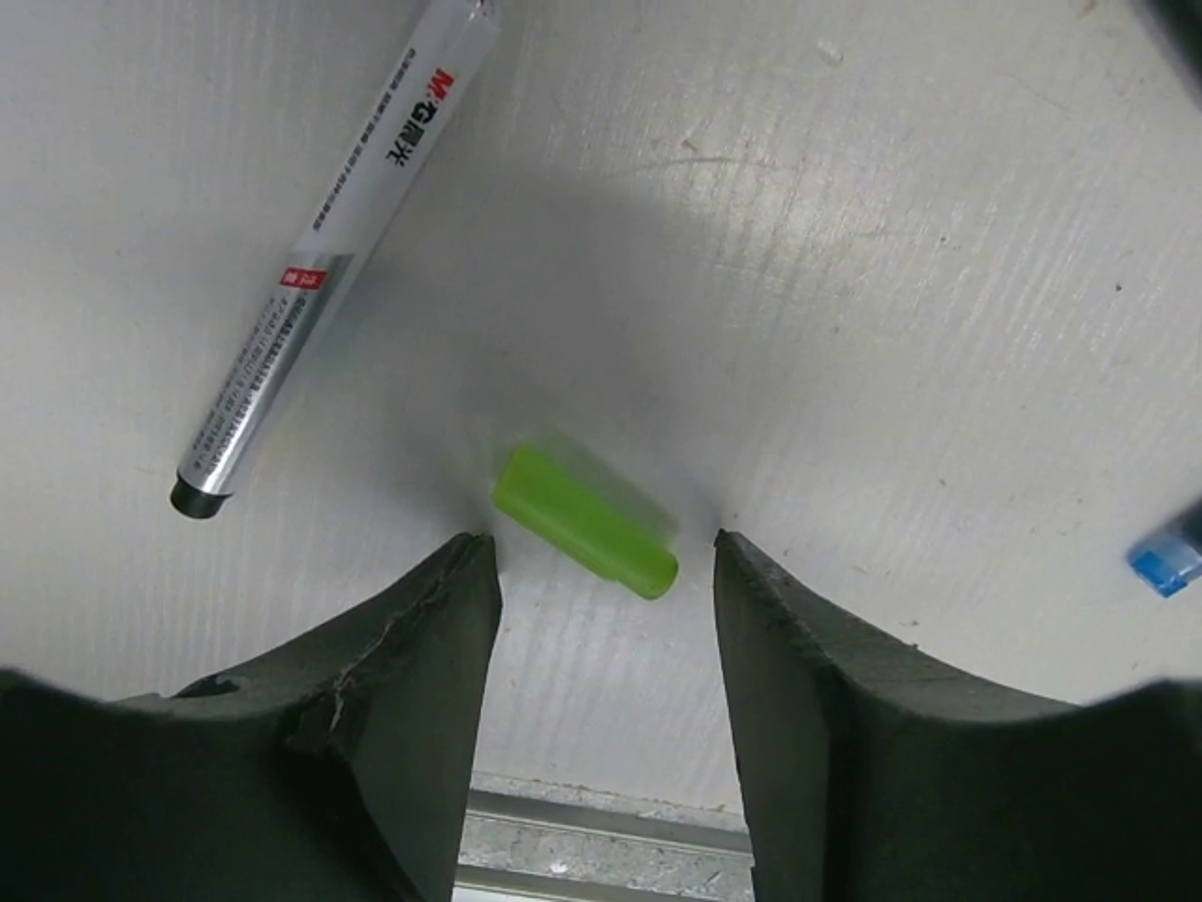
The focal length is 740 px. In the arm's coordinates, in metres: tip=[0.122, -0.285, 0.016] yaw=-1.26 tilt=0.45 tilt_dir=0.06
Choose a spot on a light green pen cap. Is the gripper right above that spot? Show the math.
Light green pen cap: at (536, 489)
Where the gripper would land: (602, 547)
Error right in the picture ≈ -0.013 m
Error up in the picture ≈ 0.016 m
Picture right, in the arm's axes = (cos(yaw), sin(yaw)) = (cos(-1.26), sin(-1.26)) = (0.306, -0.952)
Picture up, in the arm's axes = (-sin(yaw), cos(yaw)) = (0.952, 0.306)
Move = error right · picture right + error up · picture up = -0.013 · (0.306, -0.952) + 0.016 · (0.952, 0.306) = (0.011, 0.017) m
Target = tip + move = (0.122, -0.285) + (0.011, 0.017) = (0.133, -0.268) m
Distance to move = √(0.011² + 0.017²) = 0.02025 m
Lined up (within 0.02 m)? 0.02025 ≥ 0.02, so no
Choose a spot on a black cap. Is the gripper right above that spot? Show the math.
Black cap: at (194, 502)
Where the gripper would land: (602, 547)
Error right in the picture ≈ -0.074 m
Error up in the picture ≈ 0.018 m
Picture right, in the arm's axes = (cos(yaw), sin(yaw)) = (cos(-1.26), sin(-1.26)) = (0.306, -0.952)
Picture up, in the arm's axes = (-sin(yaw), cos(yaw)) = (0.952, 0.306)
Move = error right · picture right + error up · picture up = -0.074 · (0.306, -0.952) + 0.018 · (0.952, 0.306) = (-0.006, 0.076) m
Target = tip + move = (0.122, -0.285) + (-0.006, 0.076) = (0.116, -0.209) m
Distance to move = √((-0.006)² + 0.076²) = 0.076 m
Lined up (within 0.02 m)? 0.076 ≥ 0.02, so no
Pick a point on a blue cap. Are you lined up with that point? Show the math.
Blue cap: at (1167, 562)
Where the gripper would land: (602, 547)
Error right in the picture ≈ 0.121 m
Error up in the picture ≈ -0.007 m
Picture right, in the arm's axes = (cos(yaw), sin(yaw)) = (cos(-1.26), sin(-1.26)) = (0.306, -0.952)
Picture up, in the arm's axes = (-sin(yaw), cos(yaw)) = (0.952, 0.306)
Move = error right · picture right + error up · picture up = 0.121 · (0.306, -0.952) + (-0.007) · (0.952, 0.306) = (0.030, -0.117) m
Target = tip + move = (0.122, -0.285) + (0.030, -0.117) = (0.152, -0.402) m
Distance to move = √(0.030² + (-0.117)²) = 0.121 m
Lined up (within 0.02 m)? 0.121 ≥ 0.02, so no
